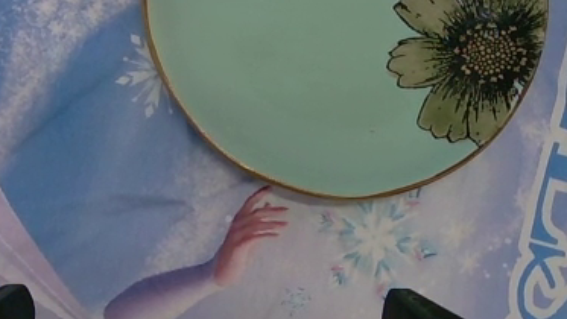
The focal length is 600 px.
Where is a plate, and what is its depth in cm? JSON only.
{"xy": [345, 8], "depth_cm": 29.4}
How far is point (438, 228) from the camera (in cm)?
30.4
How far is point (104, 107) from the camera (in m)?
0.283
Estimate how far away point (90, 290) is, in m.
0.284
